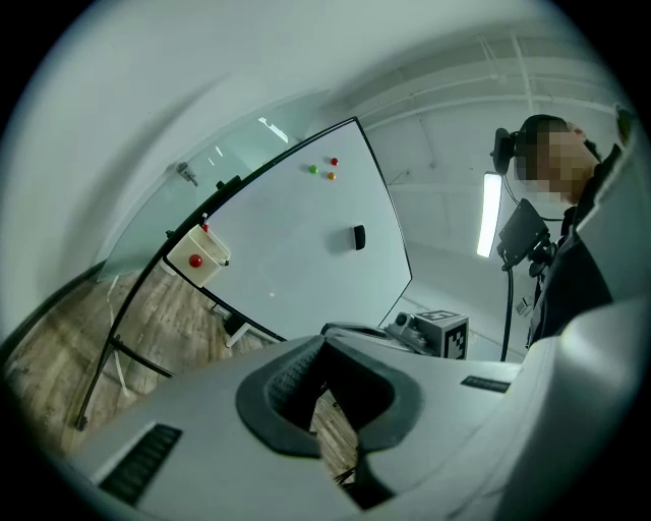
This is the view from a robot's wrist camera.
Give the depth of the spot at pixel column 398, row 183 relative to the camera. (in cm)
250.7 centimetres

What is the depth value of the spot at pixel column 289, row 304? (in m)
0.577 metres

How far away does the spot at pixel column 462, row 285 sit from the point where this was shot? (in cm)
232.6 centimetres

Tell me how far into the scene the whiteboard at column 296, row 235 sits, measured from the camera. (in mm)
525 millimetres

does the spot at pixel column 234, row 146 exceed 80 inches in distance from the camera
no

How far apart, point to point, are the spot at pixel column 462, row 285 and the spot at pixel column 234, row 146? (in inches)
150.5 inches

